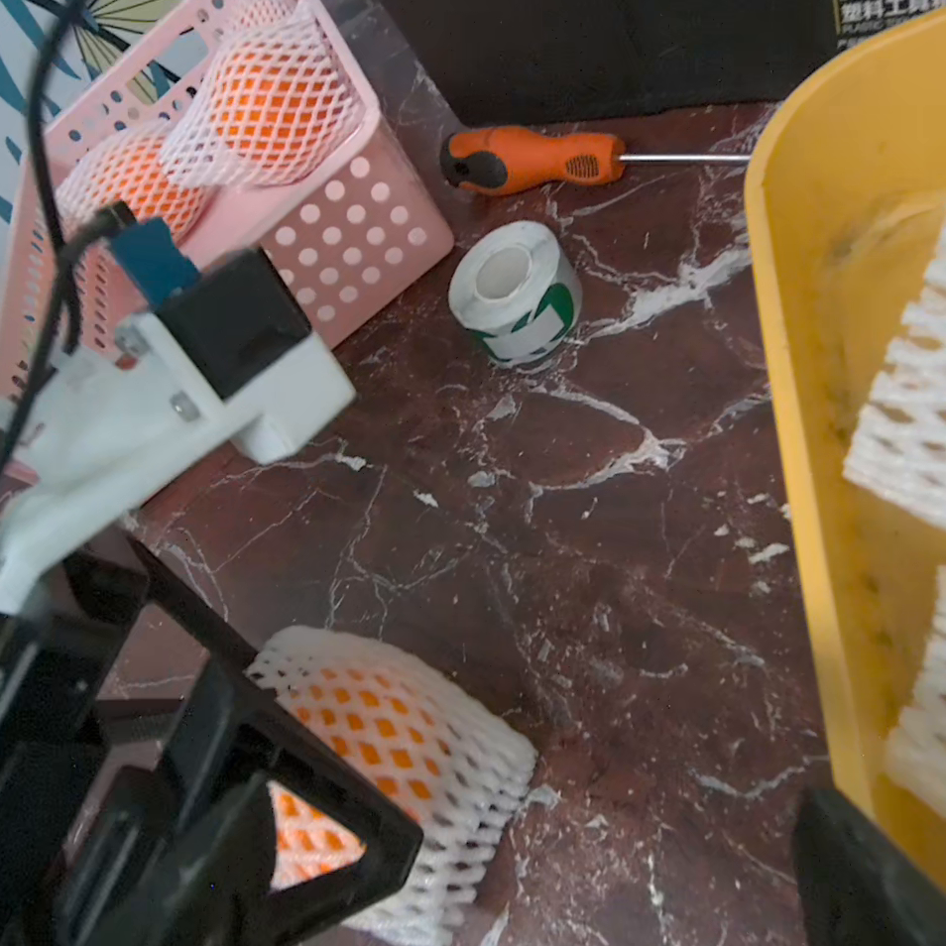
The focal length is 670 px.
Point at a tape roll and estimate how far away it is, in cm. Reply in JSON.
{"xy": [514, 284], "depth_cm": 29.1}
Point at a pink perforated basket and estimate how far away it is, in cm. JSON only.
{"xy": [348, 230], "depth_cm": 31.6}
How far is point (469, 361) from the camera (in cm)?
31.7
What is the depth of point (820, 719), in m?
0.190
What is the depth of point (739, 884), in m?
0.182
